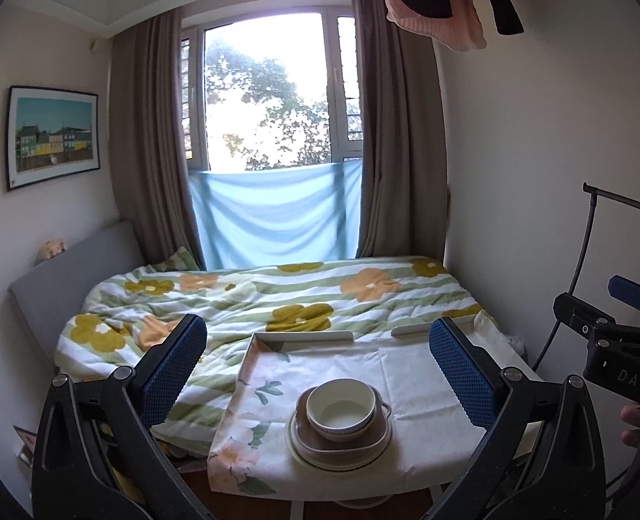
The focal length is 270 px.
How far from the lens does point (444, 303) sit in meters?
1.167

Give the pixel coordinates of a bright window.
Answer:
(271, 93)

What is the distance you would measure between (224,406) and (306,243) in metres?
1.304

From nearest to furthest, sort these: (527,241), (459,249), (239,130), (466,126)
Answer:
(527,241), (466,126), (459,249), (239,130)

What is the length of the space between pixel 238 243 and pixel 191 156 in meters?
0.732

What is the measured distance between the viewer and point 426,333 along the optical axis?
706mm

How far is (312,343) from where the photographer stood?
2.340 ft

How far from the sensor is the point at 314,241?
186.2 centimetres

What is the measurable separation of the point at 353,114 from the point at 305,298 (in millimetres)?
1243

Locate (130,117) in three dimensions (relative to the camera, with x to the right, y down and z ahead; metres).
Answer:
(-1.353, -0.981, 1.313)

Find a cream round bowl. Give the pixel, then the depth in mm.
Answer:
(340,410), 441 mm

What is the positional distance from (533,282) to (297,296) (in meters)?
1.088

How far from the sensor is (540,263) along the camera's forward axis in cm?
74.8

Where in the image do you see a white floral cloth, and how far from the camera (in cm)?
(409, 378), 57.4 cm

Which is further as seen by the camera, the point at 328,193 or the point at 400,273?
the point at 328,193

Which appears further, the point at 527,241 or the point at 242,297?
the point at 242,297

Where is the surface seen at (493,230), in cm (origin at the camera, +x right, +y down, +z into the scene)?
(83.0, -12.8, 106.4)

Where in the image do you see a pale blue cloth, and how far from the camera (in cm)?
[275, 219], 179.2 cm

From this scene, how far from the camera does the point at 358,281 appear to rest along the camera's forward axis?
140.9cm

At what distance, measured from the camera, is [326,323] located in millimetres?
1103

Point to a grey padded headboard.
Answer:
(73, 270)

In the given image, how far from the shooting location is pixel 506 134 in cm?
84.7
